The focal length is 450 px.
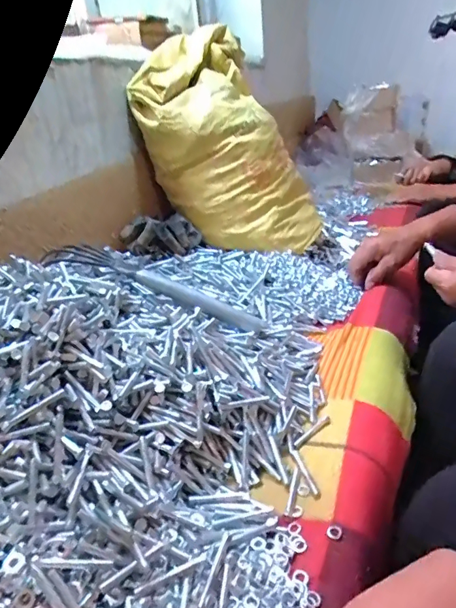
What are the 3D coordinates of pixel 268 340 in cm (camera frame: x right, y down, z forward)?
(5.7, 5.1, 62.8)

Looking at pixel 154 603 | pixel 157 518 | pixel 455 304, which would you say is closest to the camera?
pixel 154 603

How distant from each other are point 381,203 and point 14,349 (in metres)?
1.40

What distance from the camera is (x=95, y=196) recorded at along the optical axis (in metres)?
0.79

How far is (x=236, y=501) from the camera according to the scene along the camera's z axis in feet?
1.38

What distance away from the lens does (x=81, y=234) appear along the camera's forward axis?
2.469 ft

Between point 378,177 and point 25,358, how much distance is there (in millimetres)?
1785

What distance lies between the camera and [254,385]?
1.730 ft

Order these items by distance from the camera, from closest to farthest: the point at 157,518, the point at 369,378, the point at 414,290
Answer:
the point at 157,518 < the point at 369,378 < the point at 414,290

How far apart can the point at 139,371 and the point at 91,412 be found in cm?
6.4

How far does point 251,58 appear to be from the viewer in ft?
6.29

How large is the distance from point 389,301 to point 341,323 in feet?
0.51

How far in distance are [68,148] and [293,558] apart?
66.1cm

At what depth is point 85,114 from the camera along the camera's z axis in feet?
2.45

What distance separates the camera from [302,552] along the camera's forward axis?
37.5 centimetres

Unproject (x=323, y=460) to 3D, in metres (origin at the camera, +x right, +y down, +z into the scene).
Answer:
(0.099, 0.163, 0.464)

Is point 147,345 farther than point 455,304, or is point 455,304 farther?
point 455,304

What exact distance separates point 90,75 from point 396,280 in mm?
639

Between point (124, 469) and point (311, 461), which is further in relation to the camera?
point (311, 461)

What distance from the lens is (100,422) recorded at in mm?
430

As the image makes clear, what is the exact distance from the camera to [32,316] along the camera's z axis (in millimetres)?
450

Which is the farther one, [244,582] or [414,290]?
[414,290]

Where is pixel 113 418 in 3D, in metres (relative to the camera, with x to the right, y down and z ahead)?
(-0.112, 0.111, 0.435)
